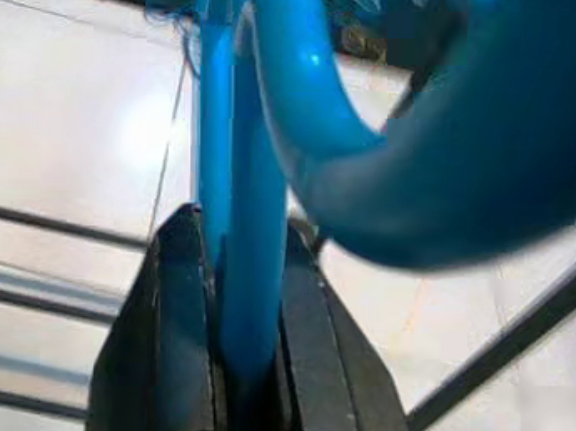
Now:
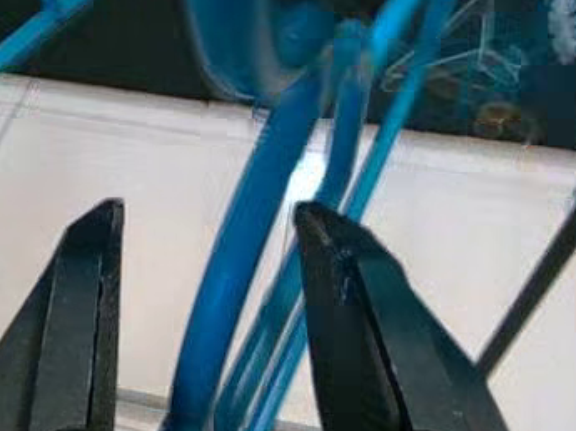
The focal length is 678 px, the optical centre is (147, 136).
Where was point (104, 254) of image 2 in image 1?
on the gripper
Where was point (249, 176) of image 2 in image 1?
moved
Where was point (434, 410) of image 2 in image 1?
on the gripper
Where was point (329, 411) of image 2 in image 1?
on the gripper
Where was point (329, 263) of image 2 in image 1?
on the gripper
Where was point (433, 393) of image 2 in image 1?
on the gripper
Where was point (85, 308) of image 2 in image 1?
on the gripper
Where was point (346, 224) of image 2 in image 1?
on the gripper
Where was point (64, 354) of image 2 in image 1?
on the gripper
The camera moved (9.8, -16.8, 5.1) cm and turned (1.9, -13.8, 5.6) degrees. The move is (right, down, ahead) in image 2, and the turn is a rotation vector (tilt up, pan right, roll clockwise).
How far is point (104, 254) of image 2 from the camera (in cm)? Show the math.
Match in image 1: it moves with the camera, so can't triangulate
Estimated depth ~ 9.0 cm
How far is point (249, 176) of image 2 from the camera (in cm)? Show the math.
Match in image 1: it moved, so can't triangulate
Estimated depth ~ 10.8 cm
